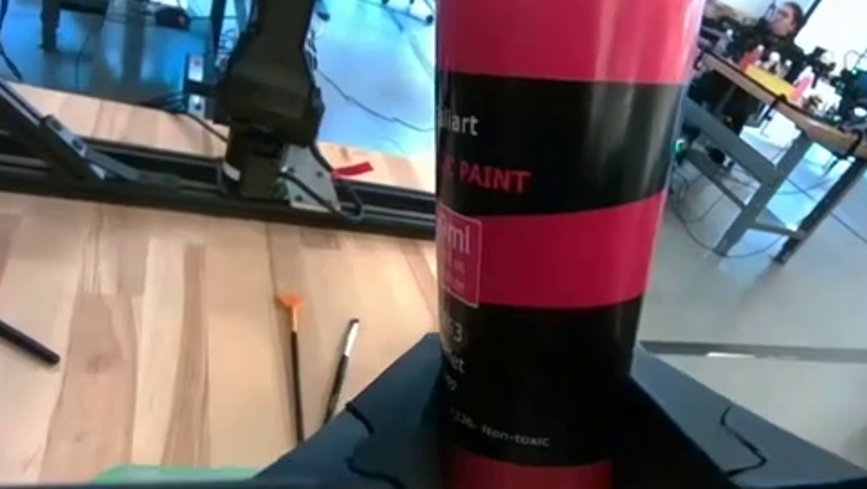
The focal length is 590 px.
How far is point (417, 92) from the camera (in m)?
3.351
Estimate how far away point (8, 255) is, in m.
0.423
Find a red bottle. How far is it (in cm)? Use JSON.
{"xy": [570, 22], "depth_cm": 6.3}
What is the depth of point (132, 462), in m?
0.344
